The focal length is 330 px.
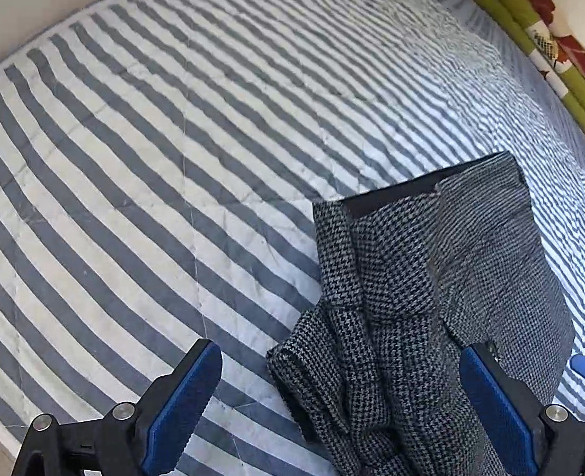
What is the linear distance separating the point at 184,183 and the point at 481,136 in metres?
0.389

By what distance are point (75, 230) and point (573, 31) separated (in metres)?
1.701

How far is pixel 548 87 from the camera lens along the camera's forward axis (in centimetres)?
92.8

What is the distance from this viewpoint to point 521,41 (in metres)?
0.955

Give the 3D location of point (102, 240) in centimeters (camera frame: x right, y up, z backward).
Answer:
(-11.0, 0.0, -16.5)

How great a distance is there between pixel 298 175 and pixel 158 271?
11.9 centimetres

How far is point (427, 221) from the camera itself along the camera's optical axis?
0.154 metres

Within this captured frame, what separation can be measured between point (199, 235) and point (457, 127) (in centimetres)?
34.3

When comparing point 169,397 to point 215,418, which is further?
point 215,418

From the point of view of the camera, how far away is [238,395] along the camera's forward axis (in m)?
0.162

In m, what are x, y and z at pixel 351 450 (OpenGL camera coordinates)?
(0.029, -0.119, -0.153)

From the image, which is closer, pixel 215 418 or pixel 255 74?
pixel 215 418

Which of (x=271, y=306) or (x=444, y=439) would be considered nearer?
(x=444, y=439)

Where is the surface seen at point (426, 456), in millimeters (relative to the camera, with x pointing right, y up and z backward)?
(65, -111, -129)

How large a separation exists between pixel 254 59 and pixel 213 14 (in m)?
0.084

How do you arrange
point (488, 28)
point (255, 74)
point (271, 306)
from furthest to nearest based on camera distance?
point (488, 28) → point (255, 74) → point (271, 306)

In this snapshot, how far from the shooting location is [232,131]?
0.226m

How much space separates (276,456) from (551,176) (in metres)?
0.636

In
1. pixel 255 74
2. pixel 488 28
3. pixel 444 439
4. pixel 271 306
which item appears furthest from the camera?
pixel 488 28

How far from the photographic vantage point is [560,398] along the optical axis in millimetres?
265

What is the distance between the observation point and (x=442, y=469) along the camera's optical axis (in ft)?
0.409

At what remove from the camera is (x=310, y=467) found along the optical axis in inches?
6.21

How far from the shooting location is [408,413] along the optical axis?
0.137m
